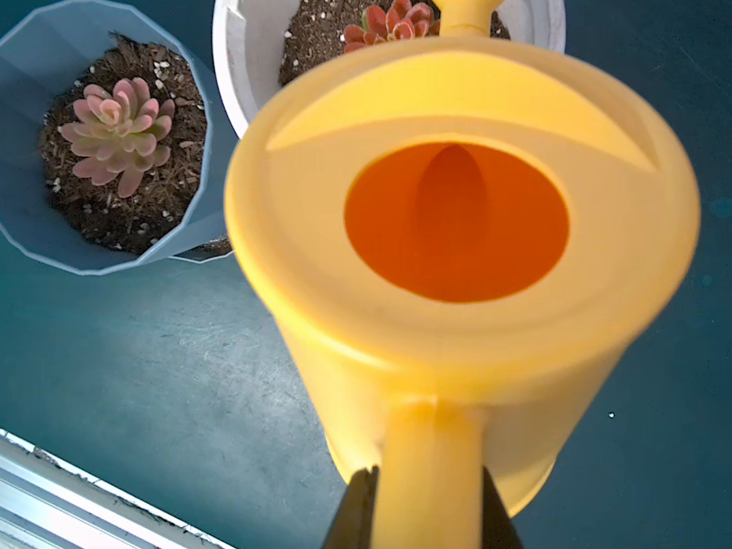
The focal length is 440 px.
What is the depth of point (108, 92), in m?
0.277
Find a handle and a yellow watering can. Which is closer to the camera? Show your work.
Handle: pixel (426, 517), depth ≈ 5.5 cm
Yellow watering can: pixel (548, 191), depth ≈ 8.7 cm
Depths: 5.5 < 8.7
Answer: handle
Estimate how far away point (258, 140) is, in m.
0.085
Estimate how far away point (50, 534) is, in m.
0.378
